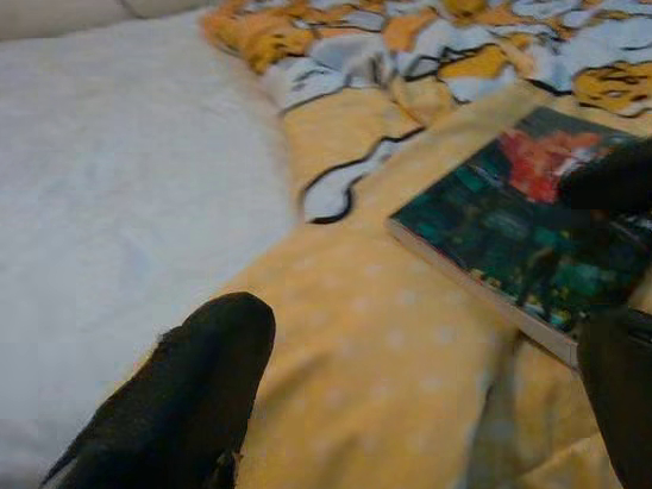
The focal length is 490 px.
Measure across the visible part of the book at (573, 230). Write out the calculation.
Real span ≈ 13.8 cm
Opposite edges: (471, 156), (641, 279)
Span in pixels = √((641 - 471)² + (279 - 156)²) = 210 px
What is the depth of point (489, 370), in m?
0.253
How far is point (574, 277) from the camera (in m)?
0.277
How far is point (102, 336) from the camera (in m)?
0.345
